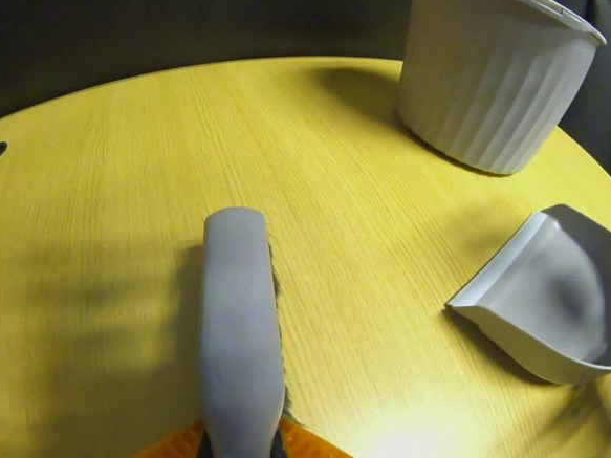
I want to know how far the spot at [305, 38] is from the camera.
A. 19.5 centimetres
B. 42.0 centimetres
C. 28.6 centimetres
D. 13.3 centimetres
B
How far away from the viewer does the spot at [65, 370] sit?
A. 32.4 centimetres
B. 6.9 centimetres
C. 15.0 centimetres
C
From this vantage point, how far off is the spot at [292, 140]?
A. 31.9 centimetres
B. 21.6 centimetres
A
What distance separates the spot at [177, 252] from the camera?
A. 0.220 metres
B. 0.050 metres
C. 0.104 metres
A
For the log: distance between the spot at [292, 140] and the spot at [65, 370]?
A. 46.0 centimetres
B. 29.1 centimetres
B
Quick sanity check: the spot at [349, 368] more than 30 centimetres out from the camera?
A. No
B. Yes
A
